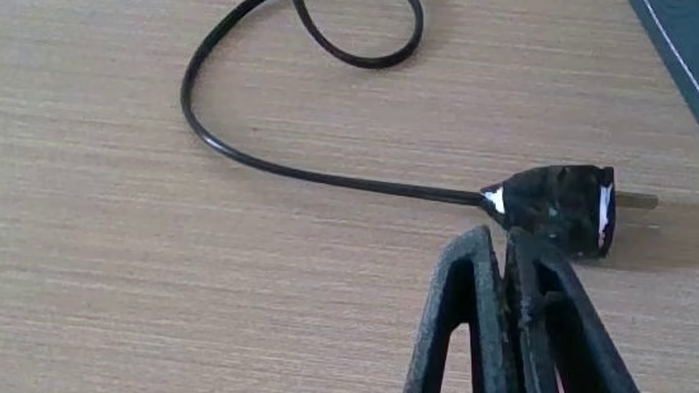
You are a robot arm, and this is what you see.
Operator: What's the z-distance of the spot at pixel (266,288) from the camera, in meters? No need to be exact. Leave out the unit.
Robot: 0.27
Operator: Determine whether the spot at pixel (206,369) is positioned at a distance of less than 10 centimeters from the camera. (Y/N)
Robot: N
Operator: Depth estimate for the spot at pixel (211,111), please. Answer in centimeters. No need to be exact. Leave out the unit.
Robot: 33
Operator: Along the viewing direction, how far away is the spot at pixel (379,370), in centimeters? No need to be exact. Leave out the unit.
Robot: 25
